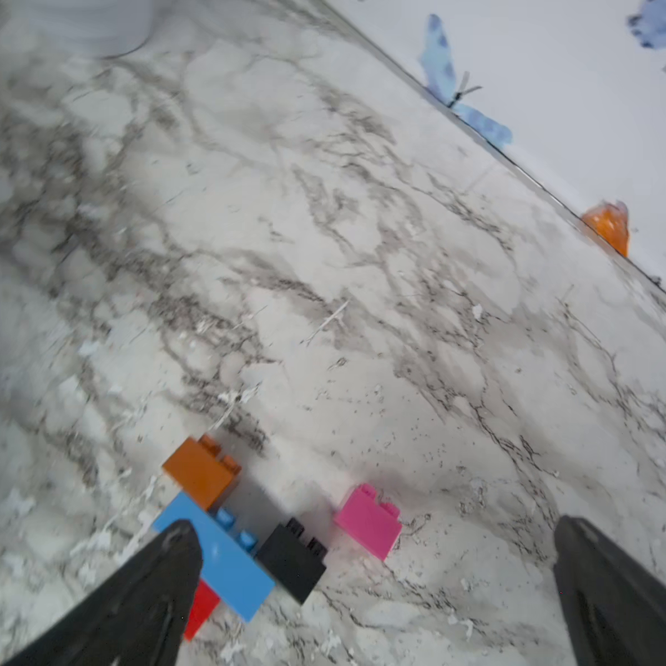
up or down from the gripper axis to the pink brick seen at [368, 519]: Down
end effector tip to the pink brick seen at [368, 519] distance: 111 mm
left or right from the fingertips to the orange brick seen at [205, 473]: Left
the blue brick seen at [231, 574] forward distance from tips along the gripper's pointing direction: 46 mm
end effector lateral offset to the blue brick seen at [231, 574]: 66 mm left
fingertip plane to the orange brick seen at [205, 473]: 76 mm
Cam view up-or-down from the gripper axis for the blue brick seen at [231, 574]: Down
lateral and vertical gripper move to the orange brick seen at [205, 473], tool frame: 84 mm left, 57 mm down
